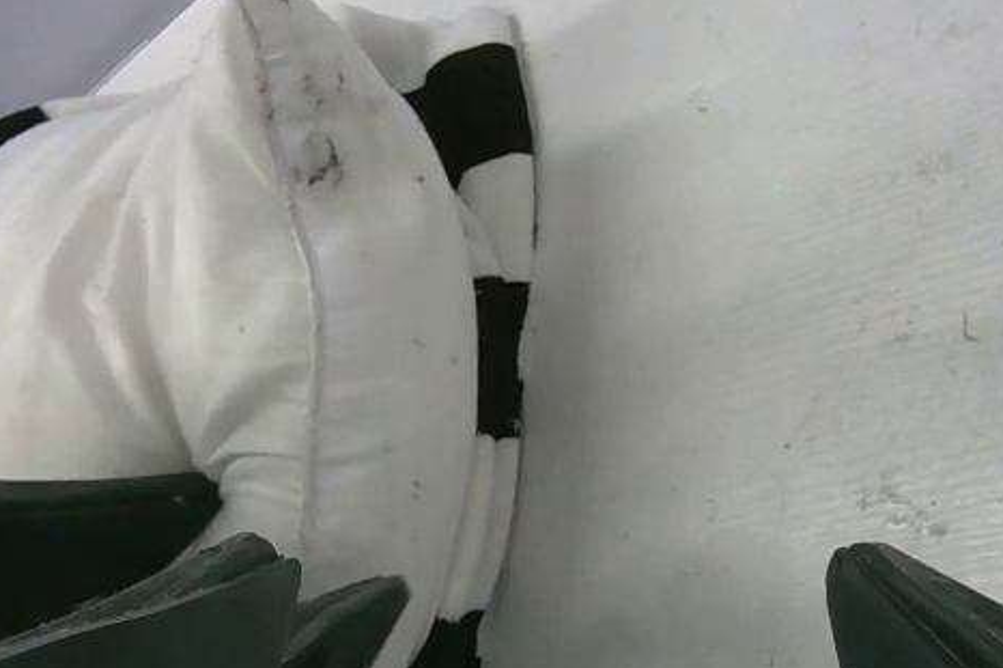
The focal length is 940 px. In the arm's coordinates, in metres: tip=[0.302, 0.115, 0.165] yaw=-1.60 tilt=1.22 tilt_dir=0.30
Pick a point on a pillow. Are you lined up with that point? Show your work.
Pillow: pixel (190, 276)
Going straight down, the gripper lands at: (934, 596)
Error right in the image ≈ -0.174 m
Error up in the image ≈ 0.100 m
Image right, in the arm's axes = (cos(yaw), sin(yaw)) = (cos(-1.60), sin(-1.60)) = (-0.029, -1.000)
Image up, in the arm's axes = (-sin(yaw), cos(yaw)) = (1.000, -0.029)
Move = error right × image right + error up × image up = -0.174 × (-0.029, -1.000) + 0.100 × (1.000, -0.029) = (0.105, 0.171) m
New position = tip + move = (0.302, 0.115) + (0.105, 0.171) = (0.407, 0.286) m
Distance to move = √(0.105² + 0.171²) = 0.201 m
Lined up (within 0.02 m)? 0.201 ≥ 0.02, so no
